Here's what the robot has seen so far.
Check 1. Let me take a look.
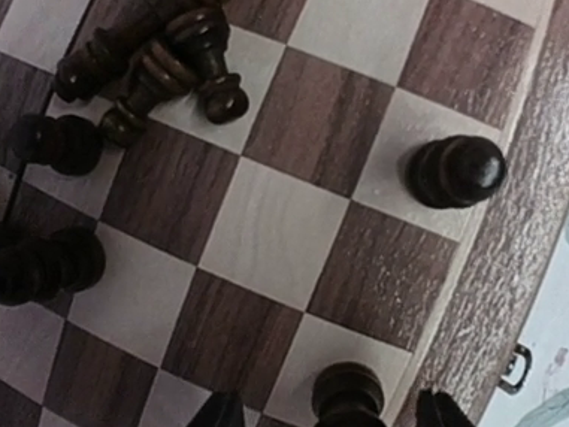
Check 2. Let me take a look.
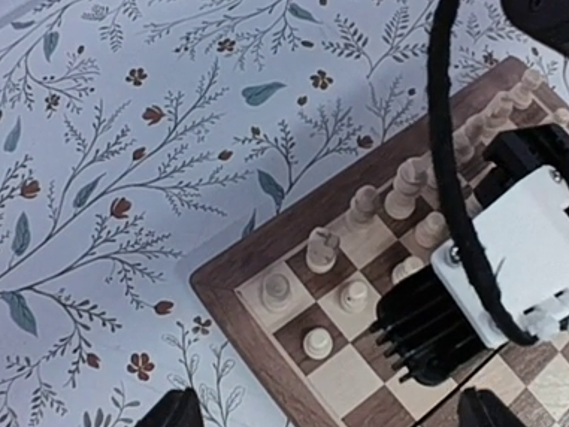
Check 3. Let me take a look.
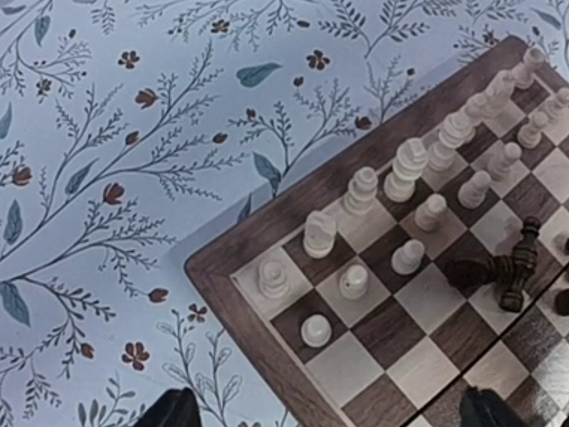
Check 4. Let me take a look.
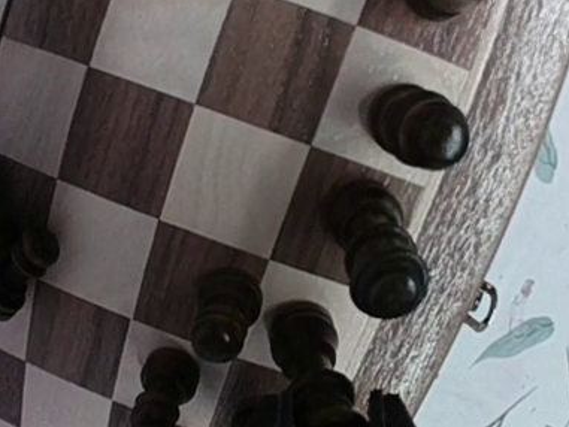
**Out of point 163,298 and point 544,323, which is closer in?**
point 163,298

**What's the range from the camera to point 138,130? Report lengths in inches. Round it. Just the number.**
5

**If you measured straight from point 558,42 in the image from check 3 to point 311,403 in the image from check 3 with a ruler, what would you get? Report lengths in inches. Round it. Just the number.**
13

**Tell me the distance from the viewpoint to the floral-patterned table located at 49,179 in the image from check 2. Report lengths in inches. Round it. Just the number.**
13

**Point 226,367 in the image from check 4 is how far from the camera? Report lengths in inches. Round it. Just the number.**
5

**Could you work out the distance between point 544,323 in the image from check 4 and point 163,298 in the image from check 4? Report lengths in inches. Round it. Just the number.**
5

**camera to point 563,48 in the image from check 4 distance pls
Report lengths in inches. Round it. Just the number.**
4

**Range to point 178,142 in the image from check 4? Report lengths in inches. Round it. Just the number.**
5

